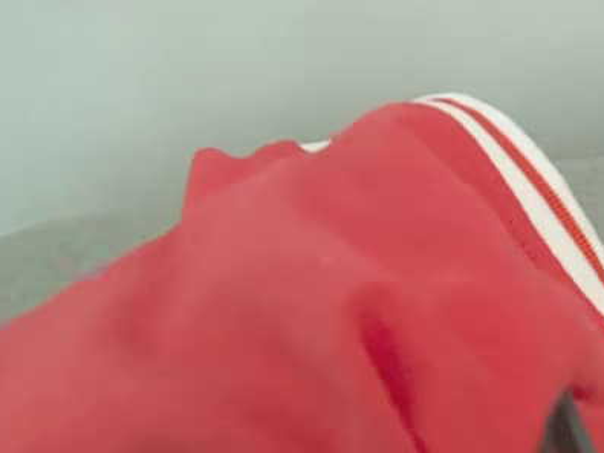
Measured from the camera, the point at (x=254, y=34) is 17.0 in away.
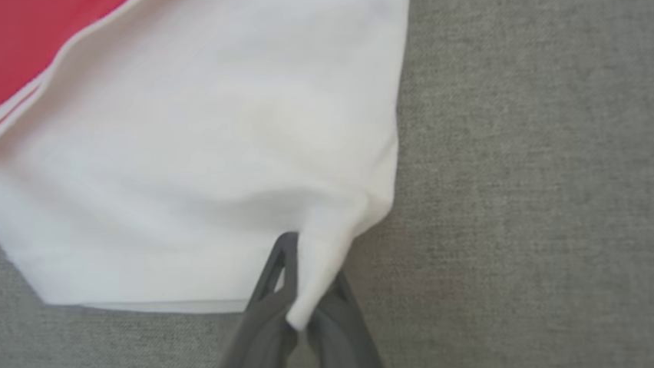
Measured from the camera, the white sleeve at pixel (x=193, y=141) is 4.2 in away.
